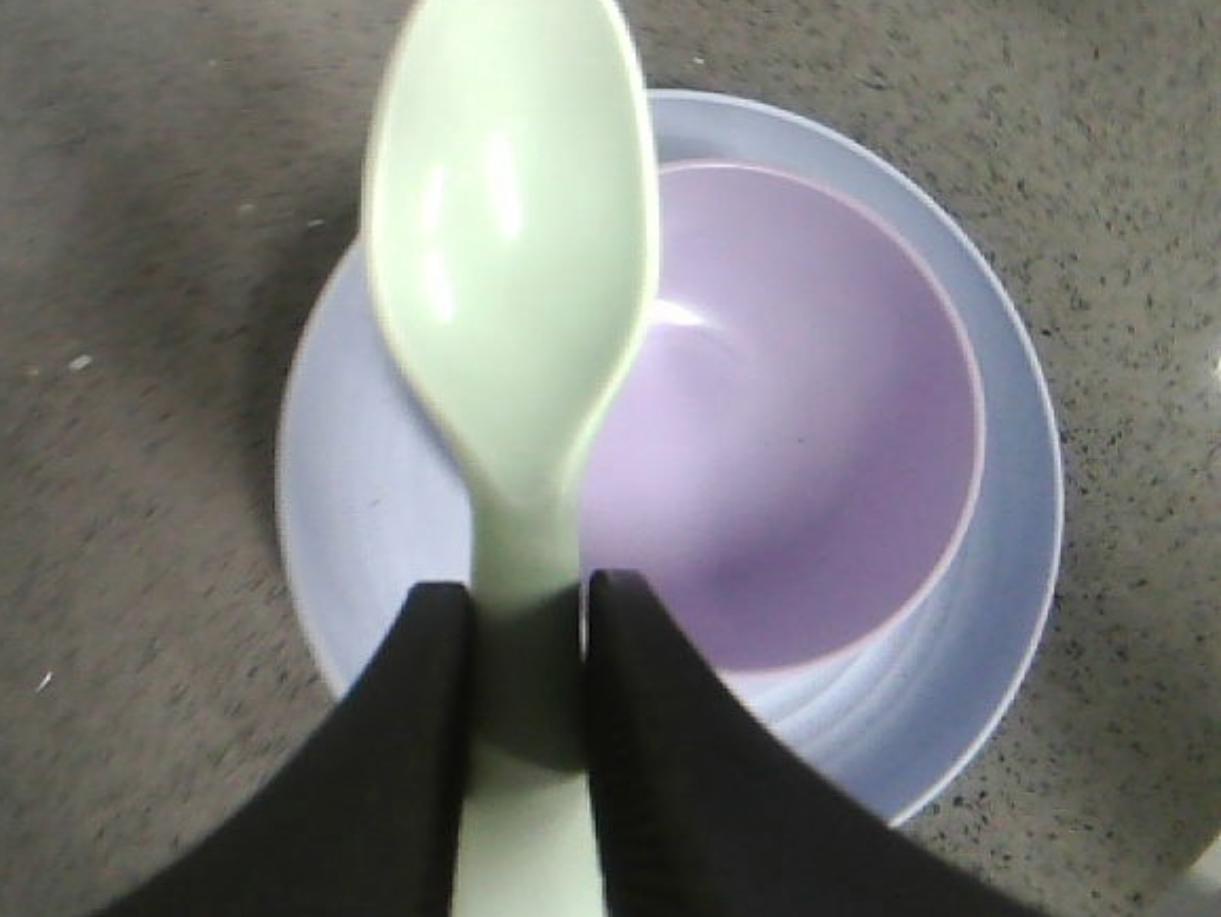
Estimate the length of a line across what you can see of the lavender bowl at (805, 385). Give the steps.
Physical size ≈ 12.7 cm
Opposite edges: (734, 670), (852, 203)
Size in pixels = √((852 − 734)² + (670 − 203)²) = 482 px
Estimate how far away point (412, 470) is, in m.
0.31
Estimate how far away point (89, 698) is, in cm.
29.9
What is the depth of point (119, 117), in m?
0.33
